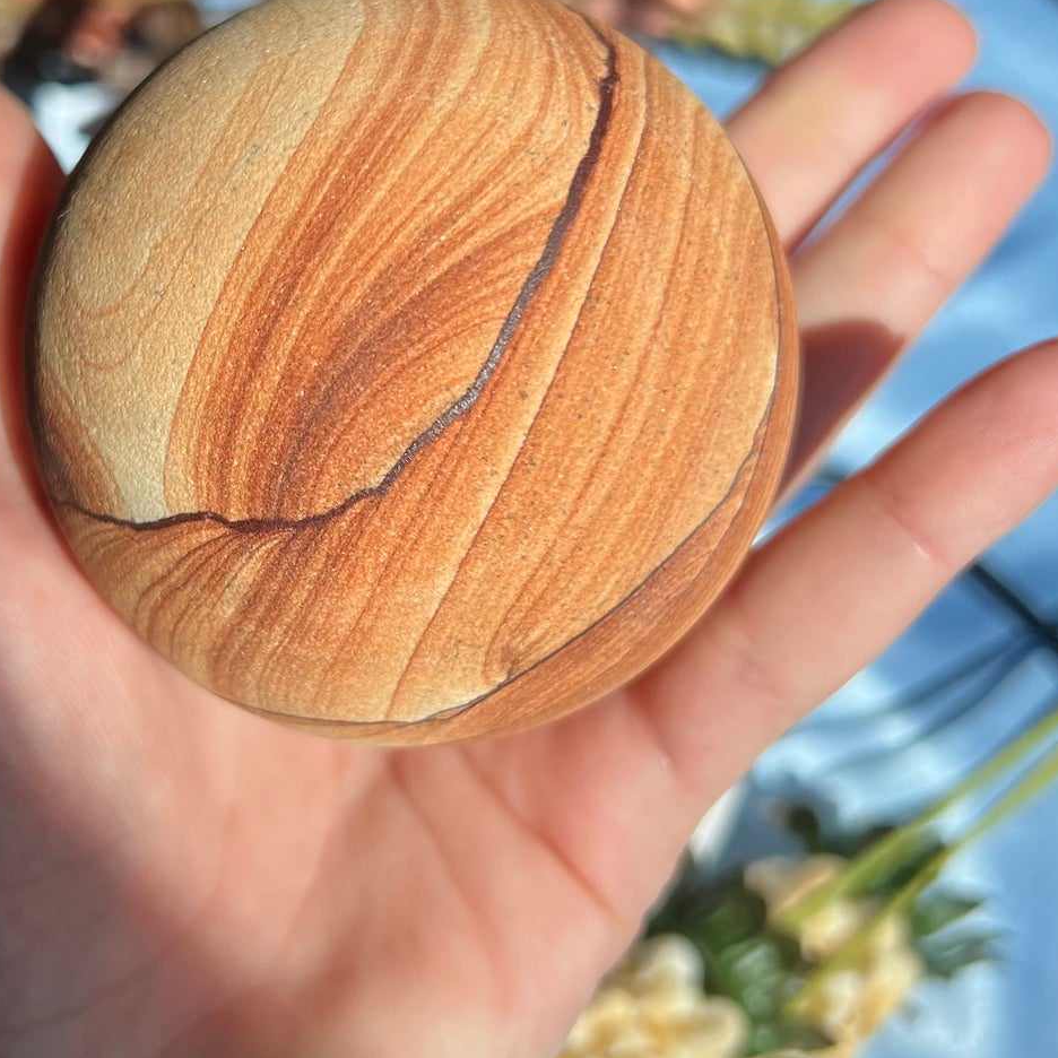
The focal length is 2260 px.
| the sandstone sphere near (414,362) depth estimate | 20.6 centimeters |
| camera-to-spot at (105,426) distance | 21.7 centimeters |
| depth reading for the spot at (575,842) | 26.2 centimeters |
| Euclidean the spot at (575,842)–the spot at (430,360) | 8.1 centimeters |
| point-to-point distance the sandstone sphere near (414,362)–the spot at (105,426) | 3.2 centimeters |
| camera proximity the spot at (430,360) vs the spot at (873,919) | the spot at (430,360) |
